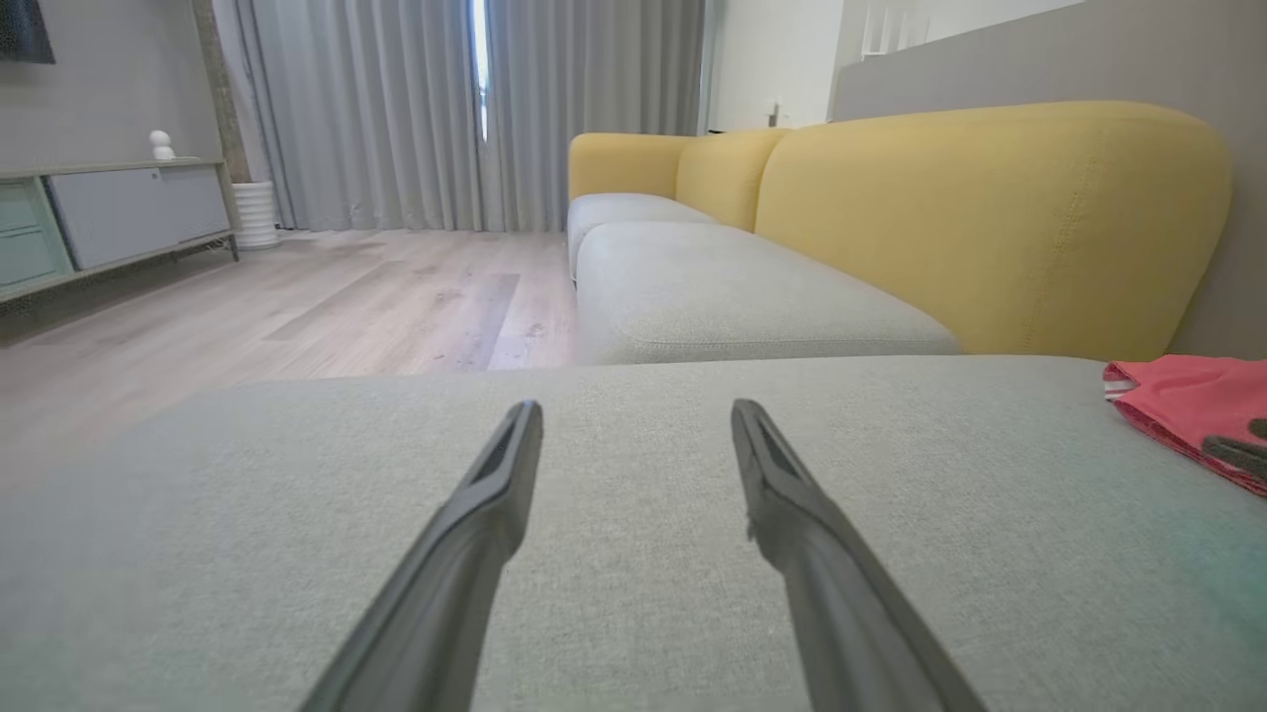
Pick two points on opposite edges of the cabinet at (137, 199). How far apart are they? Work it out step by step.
Real size ≈ 31.8 cm
Opposite edges: (130, 169), (150, 254)
Size in the image = √((150 - 130)² + (254 - 169)²) = 87 px
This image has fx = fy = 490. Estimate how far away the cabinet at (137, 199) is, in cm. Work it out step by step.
Depth = focal length · real size / size in the image = 490 · 31.8 / 87 = 179.1 cm
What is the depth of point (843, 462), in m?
0.305
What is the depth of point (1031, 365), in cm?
50.9
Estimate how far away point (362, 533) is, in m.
0.245
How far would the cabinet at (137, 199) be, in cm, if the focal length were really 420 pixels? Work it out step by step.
Depth = focal length · real size / size in the image = 420 · 31.8 / 87 = 153.5 cm
